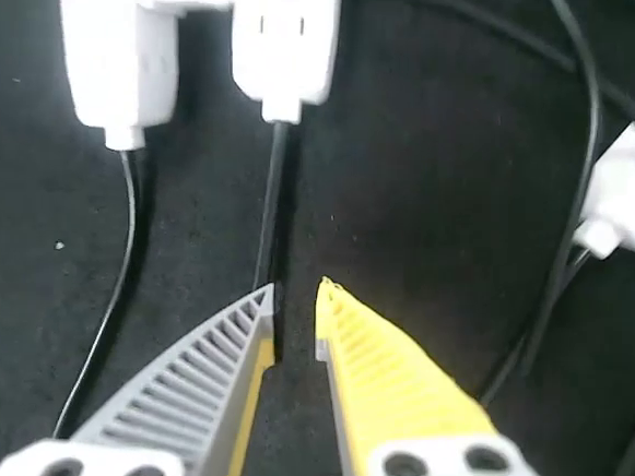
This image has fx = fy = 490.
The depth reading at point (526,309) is 6.5 in.
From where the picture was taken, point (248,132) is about 6.7 in away.
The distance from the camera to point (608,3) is 6.2 in.
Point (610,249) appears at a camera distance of 5.9 in.
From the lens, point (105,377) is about 7.0 in away.
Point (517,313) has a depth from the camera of 6.5 in.
